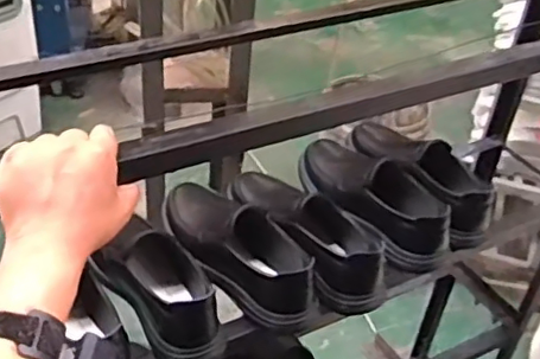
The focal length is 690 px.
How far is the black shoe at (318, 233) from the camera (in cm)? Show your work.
Opposite edges: (250, 171), (368, 312)
True size across the view ≈ 24.5 cm
Size in the image = √((368 - 250)² + (312 - 171)²) = 184 px
Distance = focal length · true size / size in the image = 690 · 24.5 / 184 = 91.9 cm
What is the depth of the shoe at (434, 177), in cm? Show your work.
Opposite edges: (358, 123), (475, 244)
True size across the view ≈ 24.9 cm
Size in the image = √((475 - 358)² + (244 - 123)²) = 168 px
Distance = focal length · true size / size in the image = 690 · 24.9 / 168 = 102.3 cm
